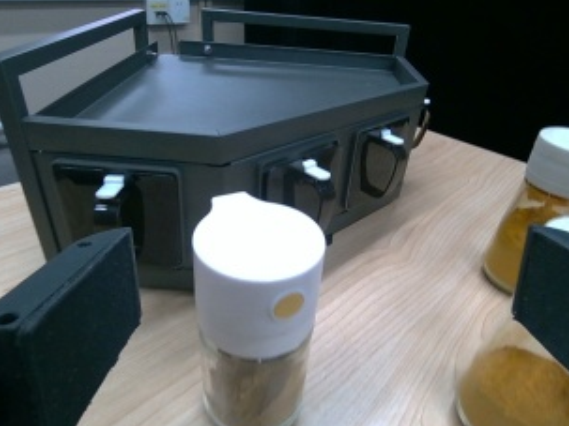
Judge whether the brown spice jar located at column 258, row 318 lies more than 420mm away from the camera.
nope

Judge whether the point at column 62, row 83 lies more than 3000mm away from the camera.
nope

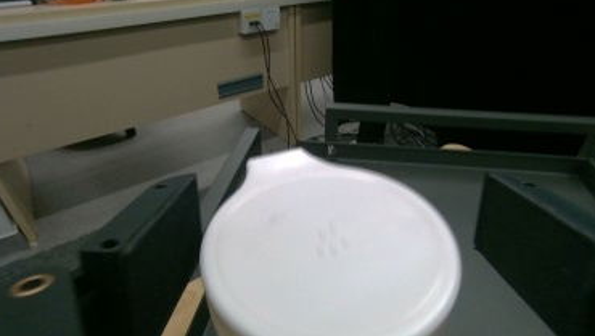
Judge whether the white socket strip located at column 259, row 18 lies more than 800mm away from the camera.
yep

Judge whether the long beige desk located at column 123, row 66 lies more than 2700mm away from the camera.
nope

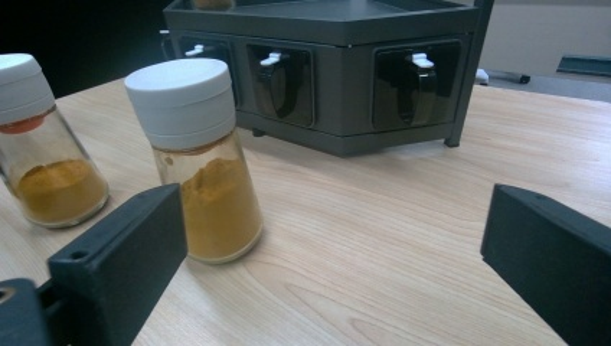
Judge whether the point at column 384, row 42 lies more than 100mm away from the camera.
yep

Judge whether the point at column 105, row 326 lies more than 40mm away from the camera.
yep

